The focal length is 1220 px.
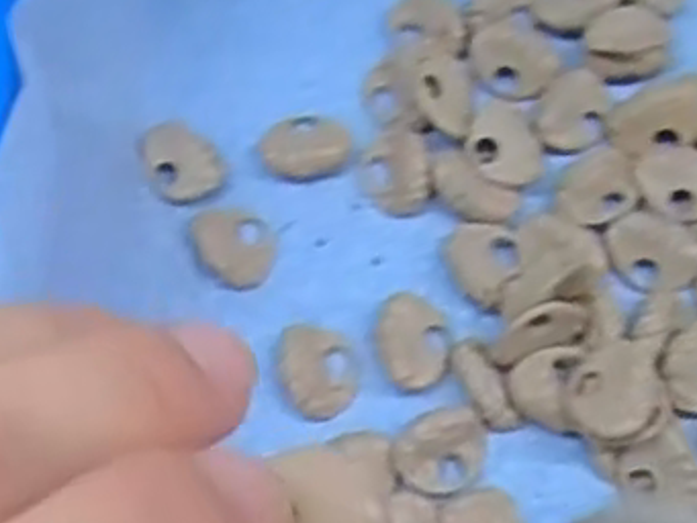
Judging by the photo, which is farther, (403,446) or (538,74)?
(538,74)

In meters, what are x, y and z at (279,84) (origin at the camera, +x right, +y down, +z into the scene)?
(-0.019, -0.048, 0.326)

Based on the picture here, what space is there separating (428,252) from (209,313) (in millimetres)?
57

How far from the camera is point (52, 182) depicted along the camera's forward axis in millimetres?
262

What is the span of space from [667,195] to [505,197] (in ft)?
0.132

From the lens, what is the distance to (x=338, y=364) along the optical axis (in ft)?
1.003

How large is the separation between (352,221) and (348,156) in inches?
0.69

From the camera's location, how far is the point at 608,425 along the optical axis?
283mm

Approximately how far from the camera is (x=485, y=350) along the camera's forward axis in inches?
11.83

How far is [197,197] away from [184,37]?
47mm

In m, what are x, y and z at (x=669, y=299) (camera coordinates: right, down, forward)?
(0.078, 0.009, 0.304)

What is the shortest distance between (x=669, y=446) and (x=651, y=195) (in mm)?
64

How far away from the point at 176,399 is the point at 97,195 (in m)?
0.177

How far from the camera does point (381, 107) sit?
325 mm

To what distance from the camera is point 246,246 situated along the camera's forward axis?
316 mm

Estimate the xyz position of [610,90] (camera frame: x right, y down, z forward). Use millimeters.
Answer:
(69, -45, 321)

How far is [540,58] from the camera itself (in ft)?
1.050

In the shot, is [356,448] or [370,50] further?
[370,50]

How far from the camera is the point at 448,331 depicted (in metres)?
0.307

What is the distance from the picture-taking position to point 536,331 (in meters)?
0.292
